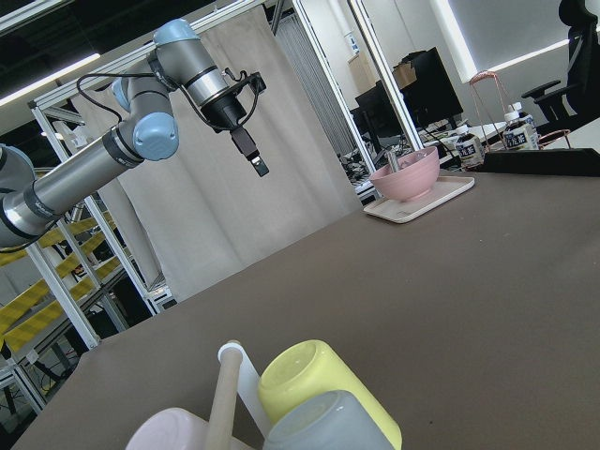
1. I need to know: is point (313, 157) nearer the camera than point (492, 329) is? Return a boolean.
False
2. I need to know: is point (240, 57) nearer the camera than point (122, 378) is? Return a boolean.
False
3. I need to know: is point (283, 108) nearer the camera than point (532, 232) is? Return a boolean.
False
